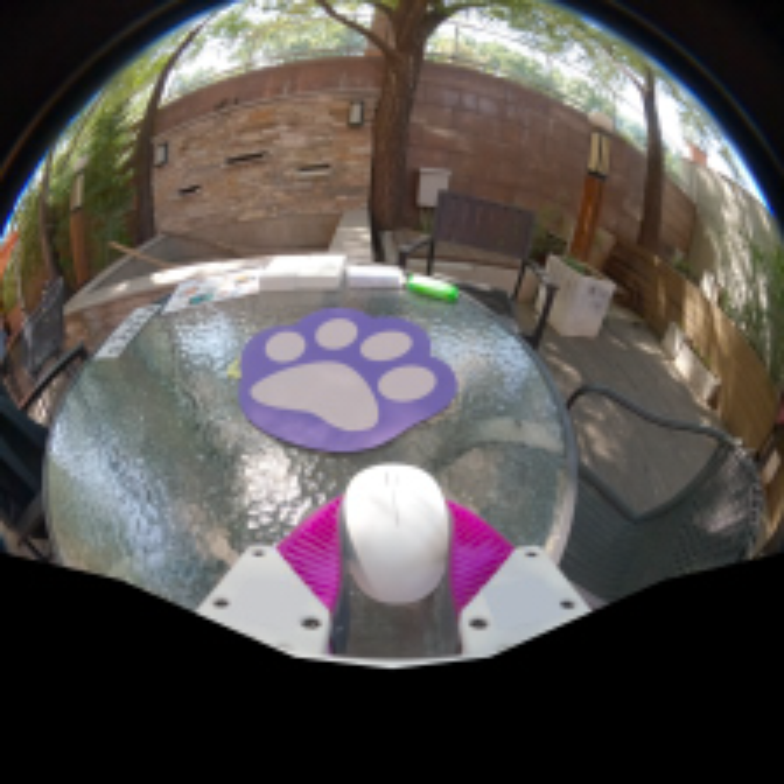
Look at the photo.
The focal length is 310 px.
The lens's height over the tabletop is 234 mm.
